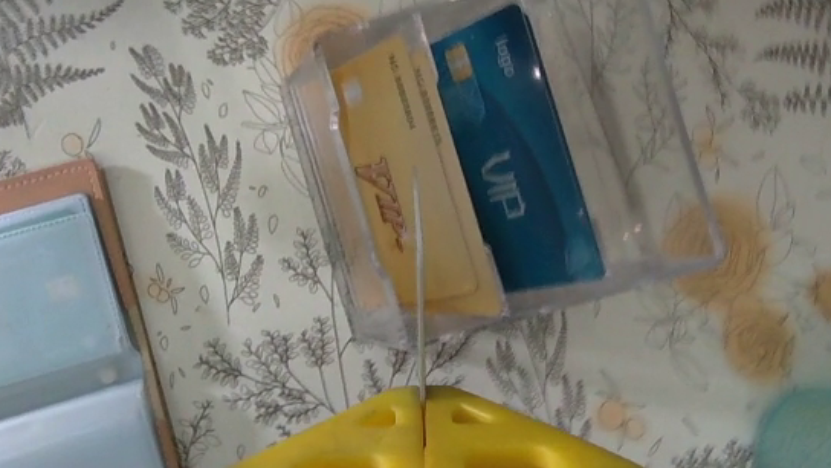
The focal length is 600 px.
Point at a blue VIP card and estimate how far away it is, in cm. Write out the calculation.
Location: (510, 144)
Edge pixels: (473, 23), (554, 284)
Apparent span = sqrt((554 - 473)^2 + (284 - 23)^2) = 273 px
Real span ≈ 8.7 cm
Distance = focal length * real span / apparent span = 600 * 8.7 / 273 = 19.1 cm
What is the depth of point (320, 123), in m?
0.214
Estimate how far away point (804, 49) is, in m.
0.249
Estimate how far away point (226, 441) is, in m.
0.225
